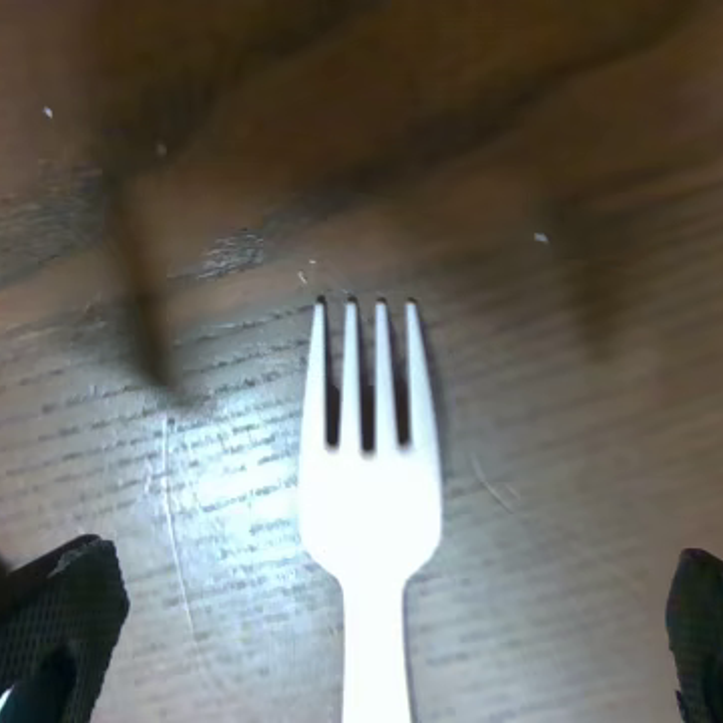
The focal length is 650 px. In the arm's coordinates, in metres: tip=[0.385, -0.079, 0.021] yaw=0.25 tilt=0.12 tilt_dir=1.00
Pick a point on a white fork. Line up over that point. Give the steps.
White fork: pixel (366, 491)
Where the gripper would land: (374, 509)
Offset right in the image: about -0.001 m
Offset up in the image: about 0.004 m
Image right, in the arm's axes = (cos(yaw), sin(yaw)) = (cos(0.25), sin(0.25)) = (0.969, 0.247)
Image up, in the arm's axes = (-sin(yaw), cos(yaw)) = (-0.247, 0.969)
Move = offset right * image right + offset up * image up = -0.001 * (0.969, 0.247) + 0.004 * (-0.247, 0.969) = (-0.002, 0.004) m
New position = tip + move = (0.385, -0.079) + (-0.002, 0.004) = (0.383, -0.075) m
Distance to move = sqrt((-0.002)^2 + 0.004^2) = 0.004 m
Lined up before the move (within 0.02 m)? 0.004 < 0.02, so yes
